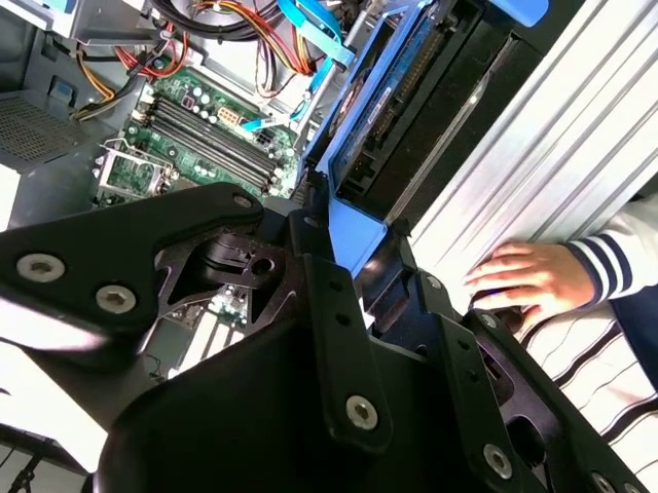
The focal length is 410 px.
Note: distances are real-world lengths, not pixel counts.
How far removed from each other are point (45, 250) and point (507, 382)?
10.7cm

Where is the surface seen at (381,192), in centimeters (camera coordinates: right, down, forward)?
(1.8, -1.7, 13.6)

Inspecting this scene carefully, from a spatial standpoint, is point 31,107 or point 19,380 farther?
point 31,107

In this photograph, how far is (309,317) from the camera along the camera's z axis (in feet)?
0.26

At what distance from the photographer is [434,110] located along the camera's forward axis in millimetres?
128

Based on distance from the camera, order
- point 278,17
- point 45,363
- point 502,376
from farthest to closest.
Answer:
point 278,17 → point 502,376 → point 45,363

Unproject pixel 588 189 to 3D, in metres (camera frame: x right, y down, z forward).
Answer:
(0.291, -0.061, 0.448)

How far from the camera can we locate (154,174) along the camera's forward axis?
423mm

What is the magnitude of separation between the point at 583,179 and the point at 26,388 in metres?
0.51

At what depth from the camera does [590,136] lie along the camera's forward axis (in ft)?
1.38

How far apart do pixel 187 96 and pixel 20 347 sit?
14.91 inches

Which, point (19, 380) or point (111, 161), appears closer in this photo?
point (19, 380)

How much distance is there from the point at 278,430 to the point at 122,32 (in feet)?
1.11

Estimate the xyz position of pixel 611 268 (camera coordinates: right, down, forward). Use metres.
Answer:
(0.316, 0.027, 0.448)

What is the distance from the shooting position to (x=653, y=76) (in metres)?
0.40

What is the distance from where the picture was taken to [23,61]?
387 mm

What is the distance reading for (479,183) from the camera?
0.45 m

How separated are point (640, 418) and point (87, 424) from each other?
0.61 metres

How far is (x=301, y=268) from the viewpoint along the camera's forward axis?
0.09 m

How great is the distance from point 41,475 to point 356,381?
1.56 metres

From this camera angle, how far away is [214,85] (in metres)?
0.40

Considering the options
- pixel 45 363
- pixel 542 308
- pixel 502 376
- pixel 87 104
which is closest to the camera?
pixel 45 363
